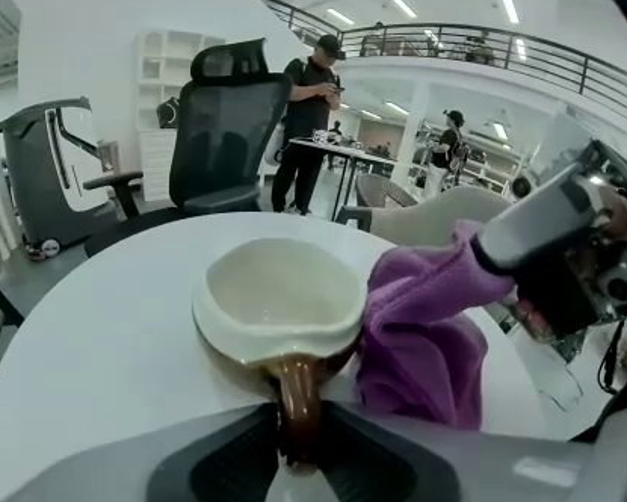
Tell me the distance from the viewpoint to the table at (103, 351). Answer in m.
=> about 0.12 m
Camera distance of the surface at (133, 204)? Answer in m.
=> about 0.80 m
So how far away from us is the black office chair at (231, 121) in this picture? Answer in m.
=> about 0.82 m
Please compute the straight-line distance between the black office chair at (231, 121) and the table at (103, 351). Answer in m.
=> about 0.92 m
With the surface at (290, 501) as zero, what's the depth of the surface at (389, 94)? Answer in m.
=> about 4.50 m
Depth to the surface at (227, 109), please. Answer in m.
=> about 0.82 m
